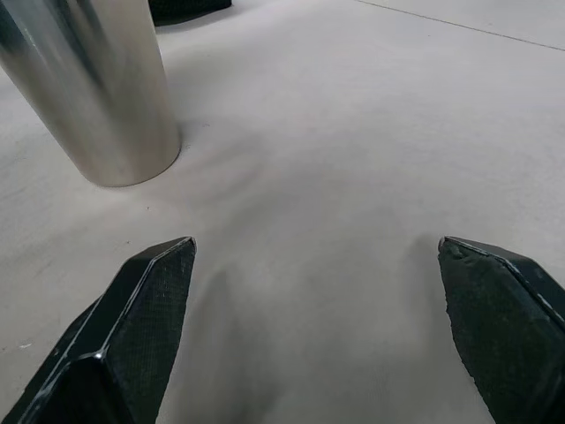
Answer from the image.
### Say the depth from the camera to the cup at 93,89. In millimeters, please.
~123mm

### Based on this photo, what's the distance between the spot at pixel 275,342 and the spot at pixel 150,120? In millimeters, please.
~102mm

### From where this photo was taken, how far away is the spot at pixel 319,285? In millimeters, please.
~115mm

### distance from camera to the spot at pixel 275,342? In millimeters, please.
~102mm

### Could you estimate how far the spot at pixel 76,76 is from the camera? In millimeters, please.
~118mm

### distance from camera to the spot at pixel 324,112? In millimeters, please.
~187mm

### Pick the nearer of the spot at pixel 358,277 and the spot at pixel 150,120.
the spot at pixel 358,277

